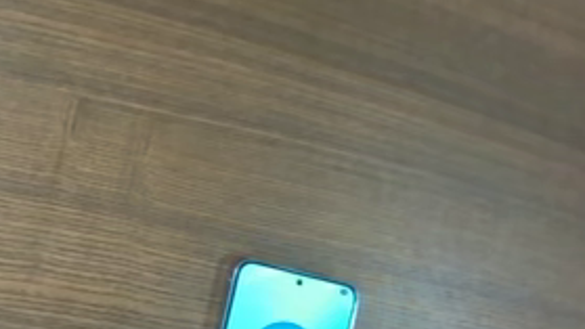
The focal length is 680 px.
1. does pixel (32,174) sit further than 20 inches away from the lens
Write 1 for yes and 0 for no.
0
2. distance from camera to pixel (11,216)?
11.4 inches
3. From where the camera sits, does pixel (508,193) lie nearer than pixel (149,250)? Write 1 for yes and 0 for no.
0
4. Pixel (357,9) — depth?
15.1 inches
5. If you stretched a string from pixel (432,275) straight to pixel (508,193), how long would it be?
2.8 inches
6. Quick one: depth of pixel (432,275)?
15.7 inches
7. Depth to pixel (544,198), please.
17.4 inches
